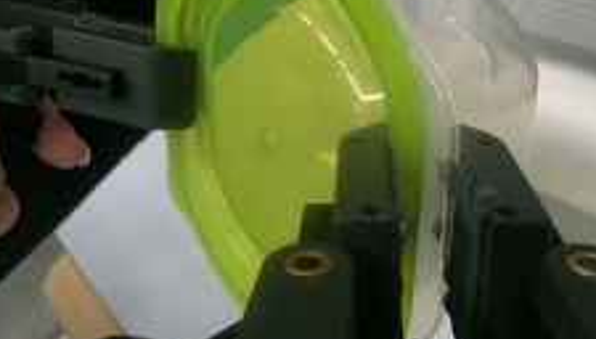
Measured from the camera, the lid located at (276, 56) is one hundred thirty-seven millimetres away.
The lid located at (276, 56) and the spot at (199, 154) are fifty millimetres apart.
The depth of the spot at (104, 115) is one hundred seventy-two millimetres.
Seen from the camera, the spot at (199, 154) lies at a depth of one hundred seventy-five millimetres.
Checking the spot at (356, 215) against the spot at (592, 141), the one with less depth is the spot at (356, 215).
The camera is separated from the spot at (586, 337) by fifty-four millimetres.
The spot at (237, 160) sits one hundred sixty-four millimetres from the camera.
